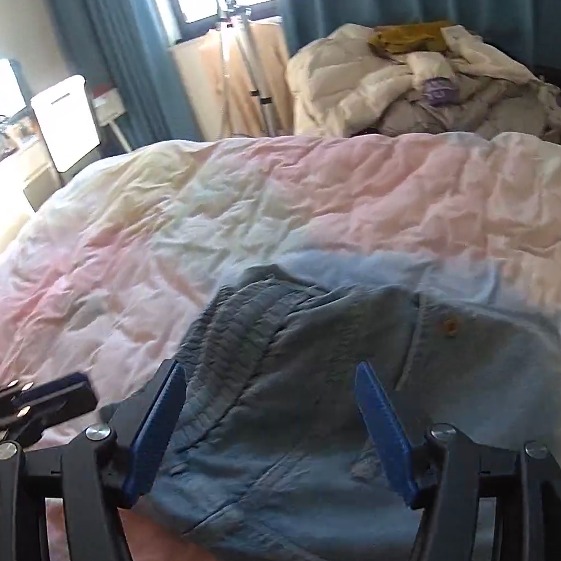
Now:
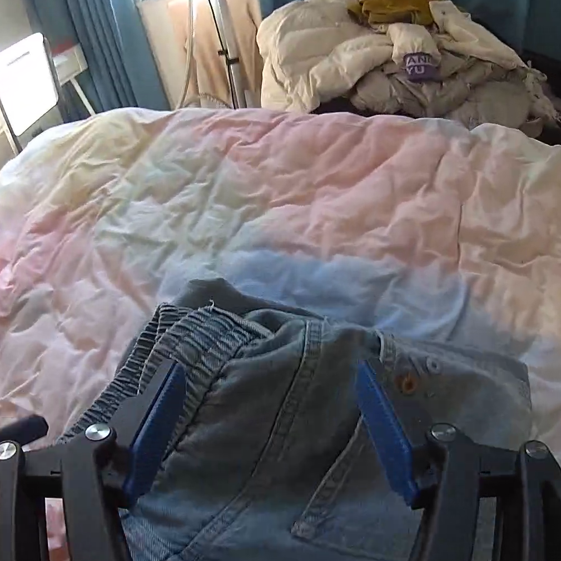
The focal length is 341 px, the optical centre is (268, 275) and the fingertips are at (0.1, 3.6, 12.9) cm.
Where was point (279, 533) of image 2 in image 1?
[339, 475]
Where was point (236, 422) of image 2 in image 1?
[298, 372]
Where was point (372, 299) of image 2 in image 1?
[411, 284]
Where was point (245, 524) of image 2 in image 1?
[305, 469]
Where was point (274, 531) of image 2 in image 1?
[335, 473]
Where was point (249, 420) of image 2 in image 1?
[306, 369]
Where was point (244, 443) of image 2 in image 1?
[304, 391]
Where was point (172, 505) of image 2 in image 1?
[231, 458]
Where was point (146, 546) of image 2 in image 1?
[204, 495]
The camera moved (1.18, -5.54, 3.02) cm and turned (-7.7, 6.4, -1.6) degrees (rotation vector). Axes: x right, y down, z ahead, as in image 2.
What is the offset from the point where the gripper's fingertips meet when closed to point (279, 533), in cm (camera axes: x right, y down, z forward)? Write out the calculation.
Same point in image 1: (339, 475)
Lens distortion: too large to triangulate
Depth ≈ 15.1 cm
Right of the camera ≈ 0.7 cm
Down from the camera ≈ 14.5 cm
Offset = (right, down, depth) − fingertips = (0.7, 14.5, 15.1) − (0.1, 3.6, 12.9) = (0.6, 10.9, 2.2) cm
Between the fingers? no
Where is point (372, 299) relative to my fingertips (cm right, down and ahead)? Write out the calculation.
Same point in image 1: (411, 284)
Lens distortion: small
With the camera's turn undone = (411, 284) rotated by (7.7, -6.4, 1.6) degrees = (369, 242)
Parallax in y = 242 − 299 = -57 px
Pixels from centre = 242 − 275 = -33 px
Depth = (focal length × move down − pixels from centre × move ahead) / parallax = (341 × (-5.54) − (-33) × 3.02) / (-57) = (-1889.14 − (-99.66)) / (-57) = -1789.48 / (-57) = 31.4 cm
Right of the camera ≈ 9.9 cm
Down from the camera ≈ 2.4 cm
Offset = (right, down, depth) − fingertips = (9.9, 2.4, 31.4) − (0.1, 3.6, 12.9) = (9.8, -1.2, 18.5) cm
Between the fingers? no
